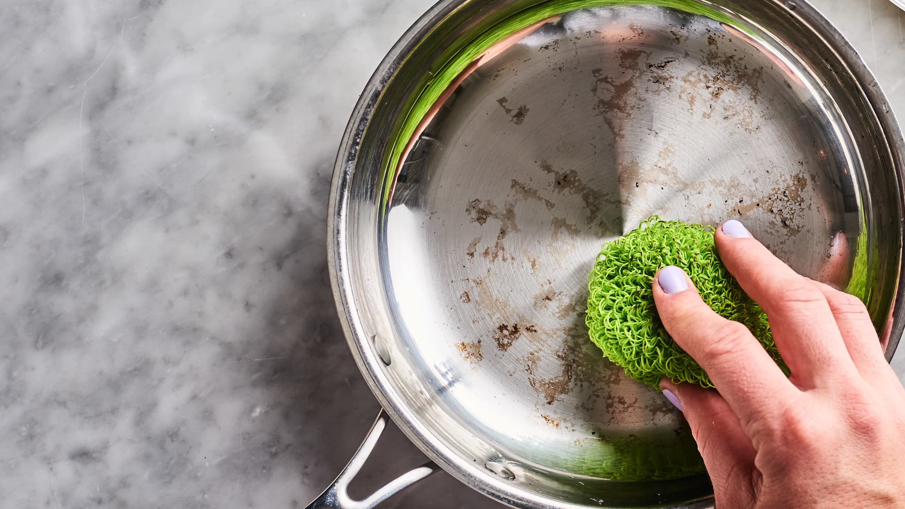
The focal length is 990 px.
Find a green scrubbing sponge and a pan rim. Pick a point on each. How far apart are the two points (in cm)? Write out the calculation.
Green scrubbing sponge: pixel (639, 312), depth ≈ 40.0 cm
Pan rim: pixel (358, 139), depth ≈ 41.3 cm
Offset across the image ≈ 13.6 cm
Depth offset = 41.3 − 40.0 = 1.3 cm
Distance = √(offset across the image² + depth offset²) = √(13.6² + 1.3²) = 13.7 cm
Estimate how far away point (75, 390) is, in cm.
47.9
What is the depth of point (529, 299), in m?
0.462
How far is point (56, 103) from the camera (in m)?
0.481
